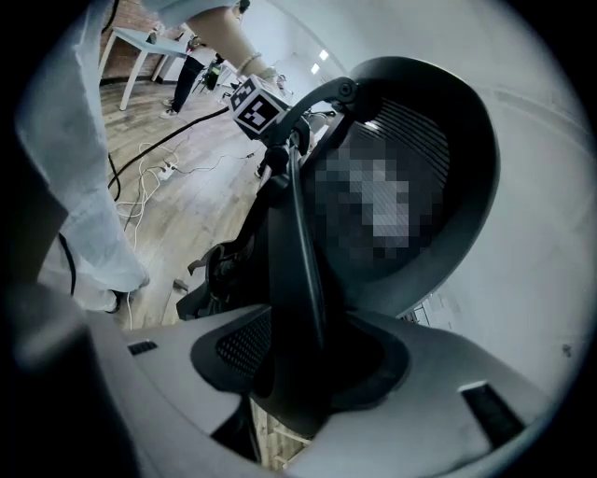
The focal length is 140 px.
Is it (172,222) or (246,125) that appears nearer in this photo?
(246,125)

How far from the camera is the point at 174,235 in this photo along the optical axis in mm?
800

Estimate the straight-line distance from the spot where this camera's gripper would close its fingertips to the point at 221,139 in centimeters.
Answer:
250.1

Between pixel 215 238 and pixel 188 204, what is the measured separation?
1.215 feet

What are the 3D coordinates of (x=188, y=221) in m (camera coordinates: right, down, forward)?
(-0.871, -0.111, 0.929)

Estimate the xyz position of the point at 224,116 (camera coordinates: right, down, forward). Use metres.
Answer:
(-1.494, -2.358, 2.064)

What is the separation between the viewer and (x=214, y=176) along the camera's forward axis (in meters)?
1.33

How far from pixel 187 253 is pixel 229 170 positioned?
1.21 metres

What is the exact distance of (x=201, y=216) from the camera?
1037 mm

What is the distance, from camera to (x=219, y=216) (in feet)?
3.93

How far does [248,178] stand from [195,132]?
98.0 cm

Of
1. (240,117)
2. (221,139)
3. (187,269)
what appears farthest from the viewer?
(221,139)

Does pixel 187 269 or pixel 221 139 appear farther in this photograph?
pixel 221 139

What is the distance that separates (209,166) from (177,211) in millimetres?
749

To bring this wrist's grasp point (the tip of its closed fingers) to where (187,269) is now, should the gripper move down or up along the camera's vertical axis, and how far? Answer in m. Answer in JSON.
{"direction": "down", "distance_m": 0.173}

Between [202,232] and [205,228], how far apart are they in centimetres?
5.5

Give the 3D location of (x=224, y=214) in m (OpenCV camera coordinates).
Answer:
(-0.732, -0.209, 1.253)

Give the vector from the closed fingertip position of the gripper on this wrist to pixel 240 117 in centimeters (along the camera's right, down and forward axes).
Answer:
(-9.6, -25.7, 8.1)

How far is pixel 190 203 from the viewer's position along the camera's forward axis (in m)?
1.00

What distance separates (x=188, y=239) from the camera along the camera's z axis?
879mm

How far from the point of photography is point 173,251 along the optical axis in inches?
29.81

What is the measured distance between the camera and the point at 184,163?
1.06 meters

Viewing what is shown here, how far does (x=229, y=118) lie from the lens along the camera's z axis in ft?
7.27

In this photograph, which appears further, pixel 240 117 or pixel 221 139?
pixel 221 139

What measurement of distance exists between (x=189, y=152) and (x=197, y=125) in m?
0.71

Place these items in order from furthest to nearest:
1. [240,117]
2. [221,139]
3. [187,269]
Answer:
[221,139]
[187,269]
[240,117]
